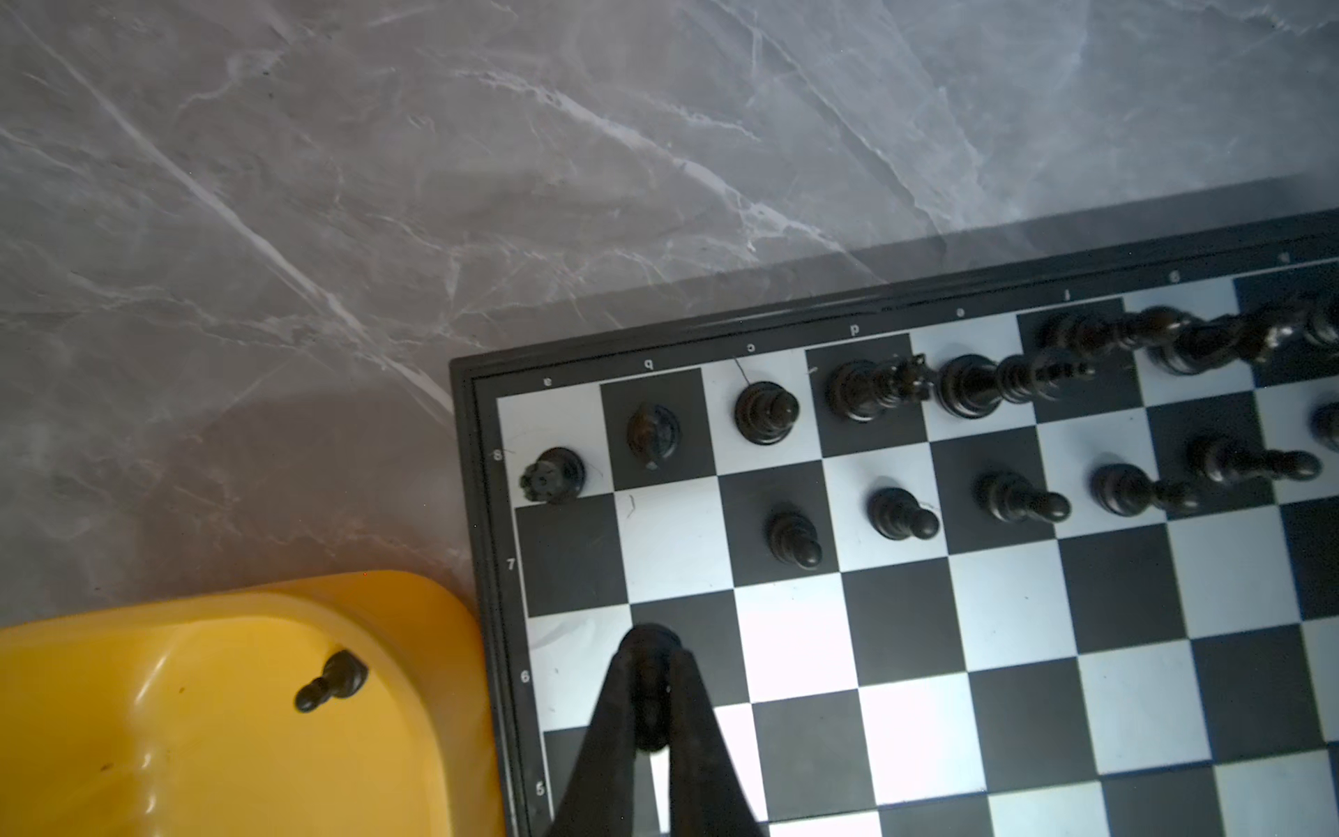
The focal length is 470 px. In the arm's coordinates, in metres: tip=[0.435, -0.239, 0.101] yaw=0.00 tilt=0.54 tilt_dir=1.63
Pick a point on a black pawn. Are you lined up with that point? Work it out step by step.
Black pawn: pixel (653, 717)
Where the gripper would land: (656, 586)
Offset right in the picture ≈ 0.000 m
Offset up in the picture ≈ 0.000 m
Picture right, in the arm's axes = (cos(yaw), sin(yaw)) = (cos(0.00), sin(0.00)) = (1.000, 0.000)
Picture up, in the arm's axes = (-sin(yaw), cos(yaw)) = (0.000, 1.000)
Move = offset right × picture right + offset up × picture up = 0.000 × (1.000, 0.000) + 0.000 × (0.000, 1.000) = (0.000, 0.000) m
Goal = tip + move = (0.435, -0.239) + (0.000, 0.000) = (0.435, -0.239) m
Distance to move = √(0.000² + 0.000²) = 0.000 m
Lined up (within 0.02 m)? 0.000 < 0.02, so yes
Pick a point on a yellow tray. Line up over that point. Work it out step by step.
Yellow tray: pixel (182, 724)
Where the gripper would land: (656, 586)
Offset right in the picture ≈ -0.185 m
Offset up in the picture ≈ -0.056 m
Picture right, in the arm's axes = (cos(yaw), sin(yaw)) = (cos(0.00), sin(0.00)) = (1.000, 0.000)
Picture up, in the arm's axes = (-sin(yaw), cos(yaw)) = (0.000, 1.000)
Move = offset right × picture right + offset up × picture up = -0.185 × (1.000, 0.000) + (-0.056) × (0.000, 1.000) = (-0.185, -0.056) m
Goal = tip + move = (0.435, -0.239) + (-0.185, -0.056) = (0.250, -0.295) m
Distance to move = √((-0.185)² + (-0.056)²) = 0.193 m
Lined up already (within 0.02 m)? 0.193 ≥ 0.02, so no
